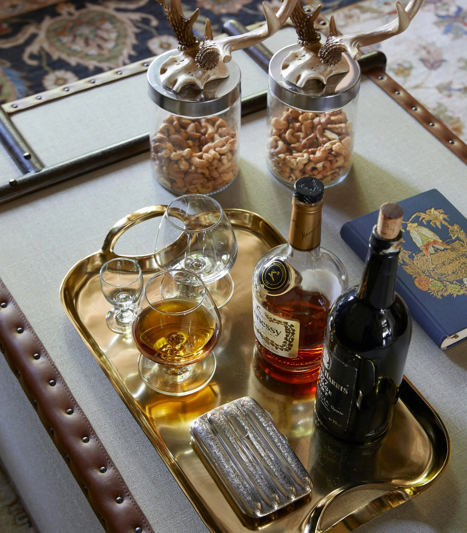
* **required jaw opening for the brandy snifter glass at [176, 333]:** 84 millimetres
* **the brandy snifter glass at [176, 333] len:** 121 millimetres
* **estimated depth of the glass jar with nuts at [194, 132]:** 1070 millimetres
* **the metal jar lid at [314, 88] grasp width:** 99 millimetres
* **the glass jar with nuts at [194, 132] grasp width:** 105 millimetres
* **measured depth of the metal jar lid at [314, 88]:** 1022 millimetres
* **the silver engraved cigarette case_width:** 70 millimetres
